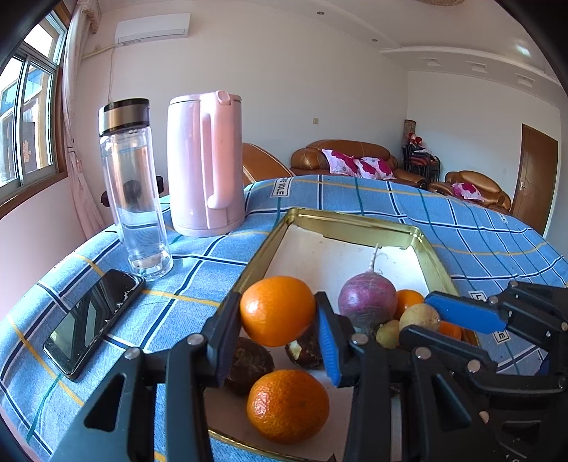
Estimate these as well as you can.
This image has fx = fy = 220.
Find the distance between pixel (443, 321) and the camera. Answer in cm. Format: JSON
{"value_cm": 10.1}

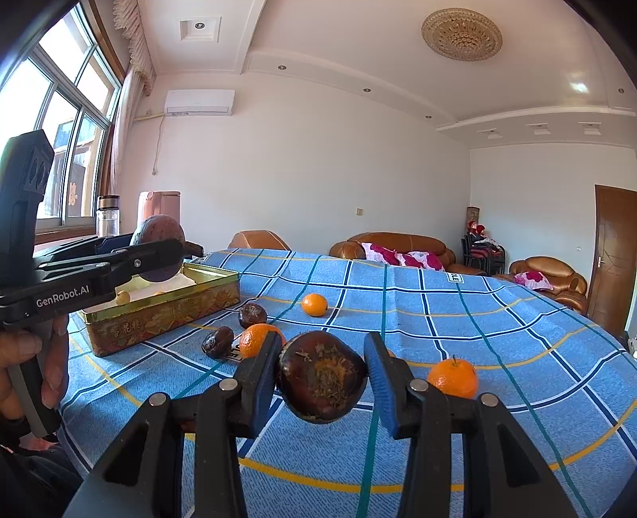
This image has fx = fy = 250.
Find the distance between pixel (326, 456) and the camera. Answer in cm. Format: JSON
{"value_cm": 12.5}

